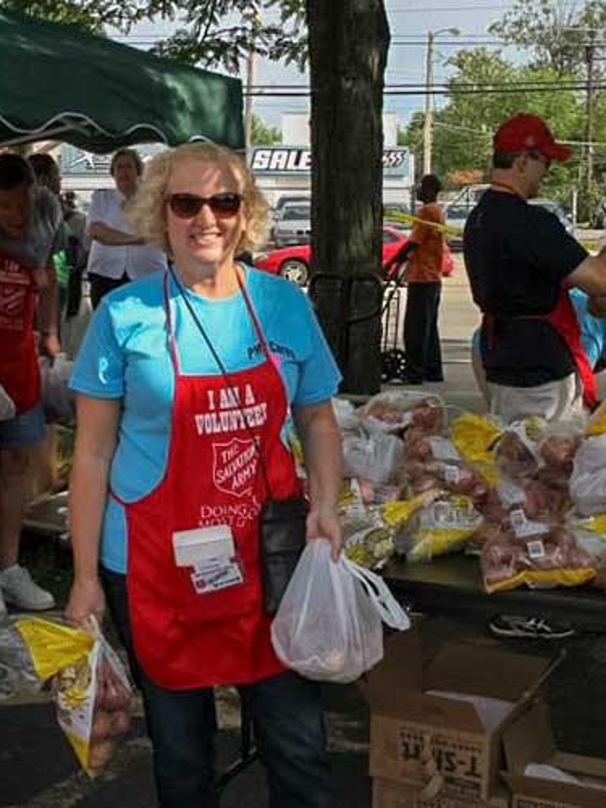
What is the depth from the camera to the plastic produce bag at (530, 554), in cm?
316.0
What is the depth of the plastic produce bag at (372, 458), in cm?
372.9
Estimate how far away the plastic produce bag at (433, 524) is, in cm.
343.8
